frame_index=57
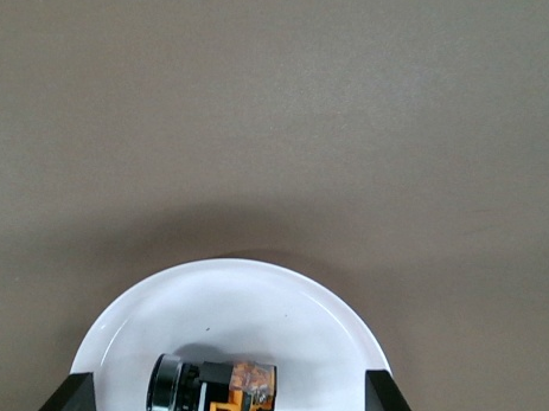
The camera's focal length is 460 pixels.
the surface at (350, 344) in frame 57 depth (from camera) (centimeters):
26.0
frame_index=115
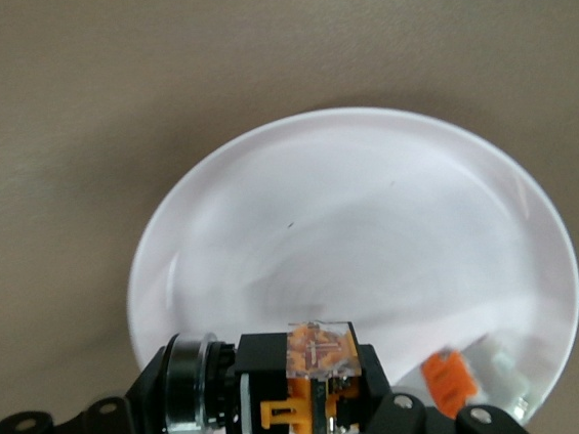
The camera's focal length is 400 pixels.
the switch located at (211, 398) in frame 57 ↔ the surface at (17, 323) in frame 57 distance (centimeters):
12.8
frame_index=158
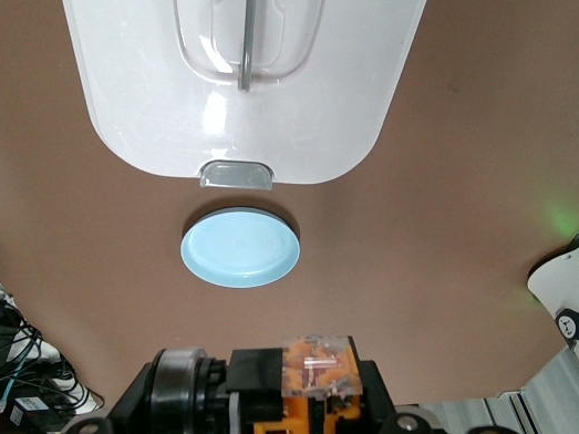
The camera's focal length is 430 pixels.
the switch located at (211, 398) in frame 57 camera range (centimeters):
23.2
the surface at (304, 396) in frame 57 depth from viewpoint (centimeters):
26.6
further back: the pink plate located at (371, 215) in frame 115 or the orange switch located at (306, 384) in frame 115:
pink plate
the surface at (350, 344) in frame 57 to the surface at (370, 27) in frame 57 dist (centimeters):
17.5
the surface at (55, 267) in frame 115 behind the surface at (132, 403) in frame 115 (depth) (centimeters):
7.0
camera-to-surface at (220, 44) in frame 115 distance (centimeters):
15.0
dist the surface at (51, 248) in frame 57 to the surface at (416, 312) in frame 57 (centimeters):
21.3
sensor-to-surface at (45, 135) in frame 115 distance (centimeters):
16.6
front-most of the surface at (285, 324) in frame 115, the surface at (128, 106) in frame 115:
surface at (128, 106) in frame 115
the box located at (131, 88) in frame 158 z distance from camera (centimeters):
32.0
